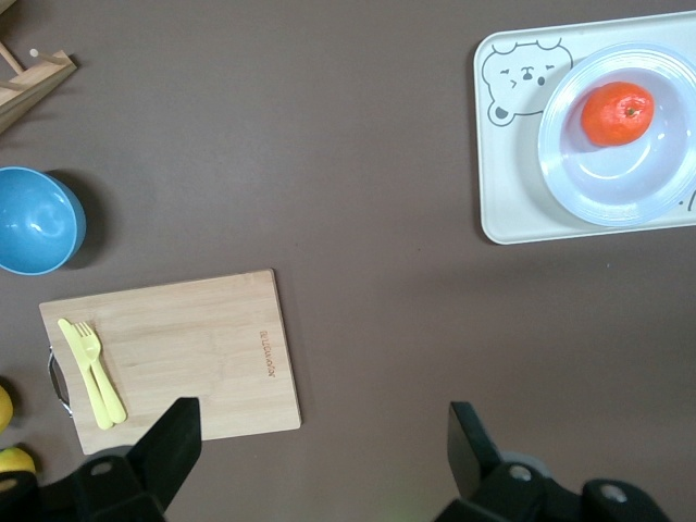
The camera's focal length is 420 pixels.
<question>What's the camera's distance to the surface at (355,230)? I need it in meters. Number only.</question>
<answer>0.574</answer>
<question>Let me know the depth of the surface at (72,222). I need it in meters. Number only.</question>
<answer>0.555</answer>
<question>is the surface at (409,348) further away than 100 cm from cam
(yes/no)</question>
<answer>no</answer>
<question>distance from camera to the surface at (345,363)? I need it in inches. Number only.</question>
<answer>24.0</answer>
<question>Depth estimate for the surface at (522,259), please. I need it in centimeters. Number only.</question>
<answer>58.1</answer>
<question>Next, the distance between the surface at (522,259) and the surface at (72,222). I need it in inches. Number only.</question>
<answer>24.0</answer>
